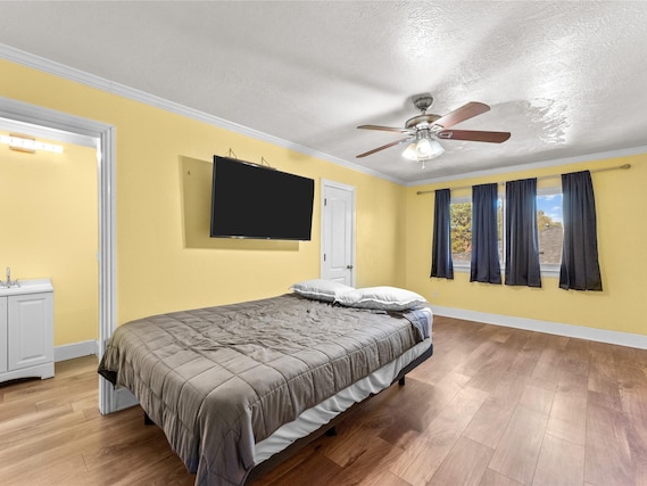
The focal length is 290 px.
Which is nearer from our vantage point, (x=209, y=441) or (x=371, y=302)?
(x=209, y=441)

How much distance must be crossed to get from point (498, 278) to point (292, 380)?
175 inches

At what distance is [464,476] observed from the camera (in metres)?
1.63

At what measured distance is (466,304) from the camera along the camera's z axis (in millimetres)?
5112

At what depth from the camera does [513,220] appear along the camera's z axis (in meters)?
4.56

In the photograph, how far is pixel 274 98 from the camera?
8.08ft

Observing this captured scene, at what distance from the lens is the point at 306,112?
2717mm

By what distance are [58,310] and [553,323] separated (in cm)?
634

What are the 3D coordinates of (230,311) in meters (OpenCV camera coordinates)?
(-0.84, 0.61, 2.54)

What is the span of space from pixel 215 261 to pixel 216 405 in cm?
191

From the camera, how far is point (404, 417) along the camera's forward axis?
2.18 metres

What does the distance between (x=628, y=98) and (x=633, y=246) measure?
2.25 meters

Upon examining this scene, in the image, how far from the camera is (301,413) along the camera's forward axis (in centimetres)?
145

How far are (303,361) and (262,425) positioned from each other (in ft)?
1.19

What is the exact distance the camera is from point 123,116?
225 cm

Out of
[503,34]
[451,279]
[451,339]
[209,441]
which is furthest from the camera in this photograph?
[451,279]

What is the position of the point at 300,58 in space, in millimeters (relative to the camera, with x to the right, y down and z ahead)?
(-161, -1238, 1940)

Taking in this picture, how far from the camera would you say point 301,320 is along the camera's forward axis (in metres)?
2.30

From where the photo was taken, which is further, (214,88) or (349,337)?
(214,88)

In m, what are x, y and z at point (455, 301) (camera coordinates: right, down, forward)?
(2.29, 1.02, 5.23)

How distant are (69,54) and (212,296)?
212 centimetres

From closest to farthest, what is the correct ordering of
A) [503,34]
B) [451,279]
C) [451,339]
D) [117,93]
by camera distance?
1. [503,34]
2. [117,93]
3. [451,339]
4. [451,279]

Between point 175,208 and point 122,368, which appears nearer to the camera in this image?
point 122,368
